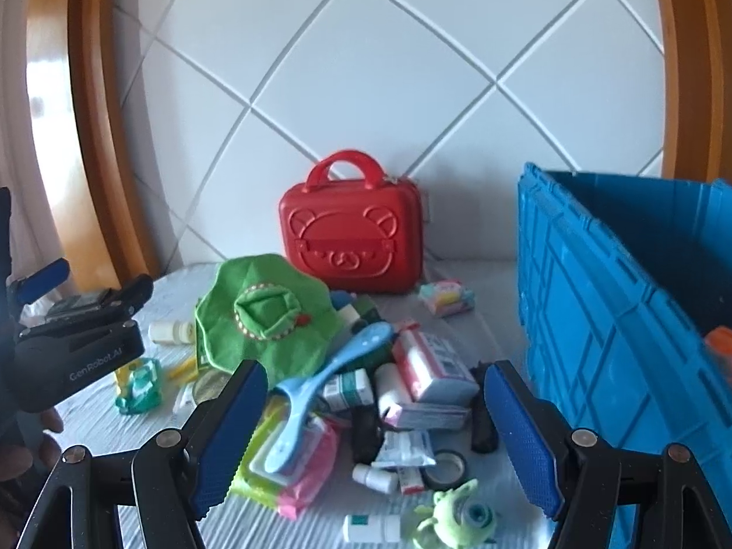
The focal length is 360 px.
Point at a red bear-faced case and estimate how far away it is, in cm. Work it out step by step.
Location: (351, 243)
Opposite edges: (279, 222), (423, 222)
Span in the image = 423 − 279 = 144 px
True span ≈ 29.1 cm
Depth = focal length × true span ÷ span in the image = 360 × 29.1 ÷ 144 = 72.8 cm
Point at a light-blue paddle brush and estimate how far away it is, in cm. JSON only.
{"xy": [300, 394], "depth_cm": 45.1}
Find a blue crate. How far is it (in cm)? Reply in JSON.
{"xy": [645, 312], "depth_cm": 16.3}
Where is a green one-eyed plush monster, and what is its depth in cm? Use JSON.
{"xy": [456, 514], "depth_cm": 28.4}
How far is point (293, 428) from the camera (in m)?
0.395
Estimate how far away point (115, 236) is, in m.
0.901
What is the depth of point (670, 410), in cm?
11.3
